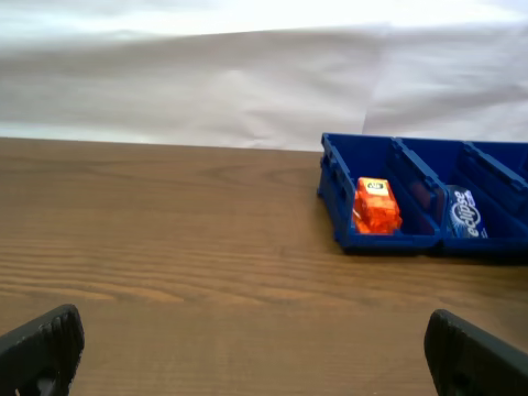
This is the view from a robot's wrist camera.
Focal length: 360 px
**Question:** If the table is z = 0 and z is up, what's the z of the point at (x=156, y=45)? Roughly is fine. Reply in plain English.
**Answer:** Its height is 164 mm.

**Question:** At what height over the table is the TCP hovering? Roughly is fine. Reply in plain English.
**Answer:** I'd estimate 175 mm.

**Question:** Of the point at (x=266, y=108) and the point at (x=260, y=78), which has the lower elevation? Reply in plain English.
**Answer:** The point at (x=266, y=108) is lower.

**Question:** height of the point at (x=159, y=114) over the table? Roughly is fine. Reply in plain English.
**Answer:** It's 54 mm up.

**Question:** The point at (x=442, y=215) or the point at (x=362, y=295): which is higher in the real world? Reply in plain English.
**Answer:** The point at (x=442, y=215) is higher.

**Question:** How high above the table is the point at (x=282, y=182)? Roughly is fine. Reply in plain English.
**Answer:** It's 0 mm up.

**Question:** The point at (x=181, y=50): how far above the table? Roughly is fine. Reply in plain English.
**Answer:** Its height is 158 mm.

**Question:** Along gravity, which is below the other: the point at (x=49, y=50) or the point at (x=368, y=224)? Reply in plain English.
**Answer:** It's the point at (x=368, y=224).

